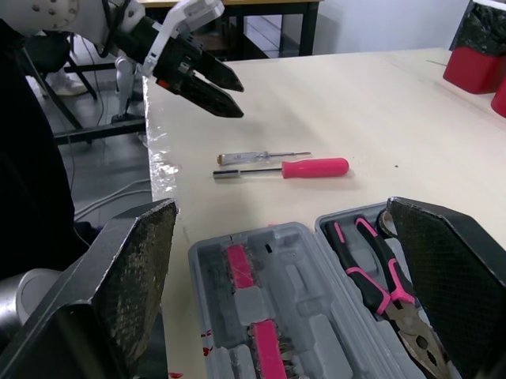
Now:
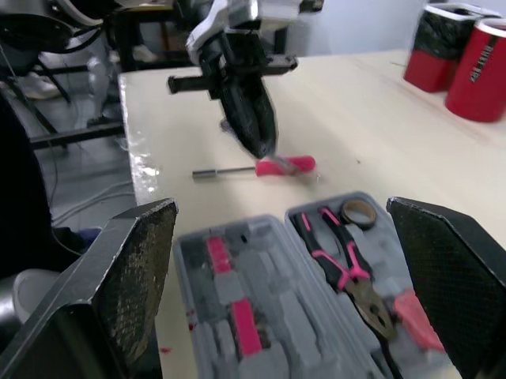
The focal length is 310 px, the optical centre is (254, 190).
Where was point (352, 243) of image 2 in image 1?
[393, 260]
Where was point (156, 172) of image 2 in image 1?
[175, 170]
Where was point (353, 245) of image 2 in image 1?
[394, 262]
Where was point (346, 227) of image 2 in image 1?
[386, 240]
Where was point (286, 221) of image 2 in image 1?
[317, 230]
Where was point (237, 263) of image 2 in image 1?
[261, 277]
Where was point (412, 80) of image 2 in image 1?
[453, 80]
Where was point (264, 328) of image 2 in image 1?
[291, 358]
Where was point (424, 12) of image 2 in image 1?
[471, 3]
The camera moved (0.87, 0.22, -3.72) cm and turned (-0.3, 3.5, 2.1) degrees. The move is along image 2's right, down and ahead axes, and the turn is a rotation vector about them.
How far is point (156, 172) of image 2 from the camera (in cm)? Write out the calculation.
Same point in image 1: (175, 170)
Lens distortion: small
Without the rotation = (175, 170) rotated by (0.3, -3.5, -2.1) degrees = (154, 171)
Disparity in x = 154 − 156 = -2 px, too small to triangulate
Depth by eye ≈ 42.8 cm
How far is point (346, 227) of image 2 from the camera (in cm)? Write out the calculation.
Same point in image 1: (386, 240)
Lens distortion: small
Without the rotation = (386, 240) rotated by (0.3, -3.5, -2.1) degrees = (366, 233)
Disparity in x = 366 − 346 = 20 px
Pixels from centre = 366 − 254 = 112 px
Depth = (focal length × move right − pixels from centre × move ahead) / disparity = (310 × 0.87 − 112 × (-3.72)) / 20 = (269.7 − (-416.64)) / 20 = 686.34 / 20 = 34.3 cm
